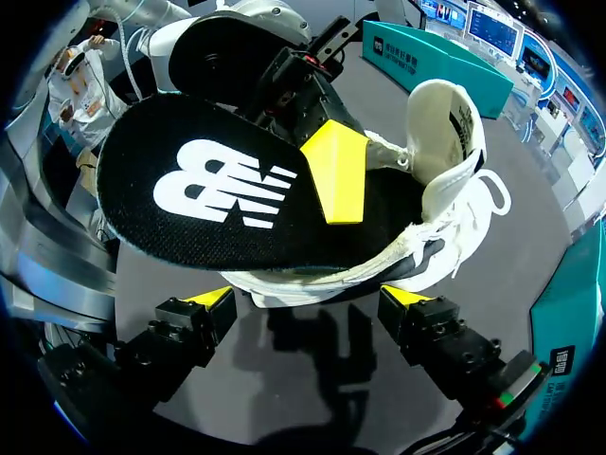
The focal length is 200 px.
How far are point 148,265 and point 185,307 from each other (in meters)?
0.225

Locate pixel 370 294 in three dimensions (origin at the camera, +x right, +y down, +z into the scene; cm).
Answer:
(6.2, 7.5, 18.0)

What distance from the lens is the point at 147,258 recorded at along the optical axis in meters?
0.216

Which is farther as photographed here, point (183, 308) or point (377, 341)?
point (377, 341)

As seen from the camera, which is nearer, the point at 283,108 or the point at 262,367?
the point at 283,108

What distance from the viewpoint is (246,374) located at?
149 mm

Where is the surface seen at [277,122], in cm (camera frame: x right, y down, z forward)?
(-1.8, -5.9, 11.4)

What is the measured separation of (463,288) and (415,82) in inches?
15.88

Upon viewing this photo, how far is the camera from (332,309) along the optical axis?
17.8 cm

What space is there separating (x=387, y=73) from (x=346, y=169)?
0.524 metres

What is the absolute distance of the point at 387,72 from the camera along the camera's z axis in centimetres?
39.5

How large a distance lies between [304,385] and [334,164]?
193 mm

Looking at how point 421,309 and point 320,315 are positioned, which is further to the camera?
point 320,315

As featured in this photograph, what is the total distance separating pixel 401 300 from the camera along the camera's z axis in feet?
0.269

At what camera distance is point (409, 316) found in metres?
0.070

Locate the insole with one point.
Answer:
[227, 189]

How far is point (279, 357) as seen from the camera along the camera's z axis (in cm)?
15.8

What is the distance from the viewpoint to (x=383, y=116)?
0.308m
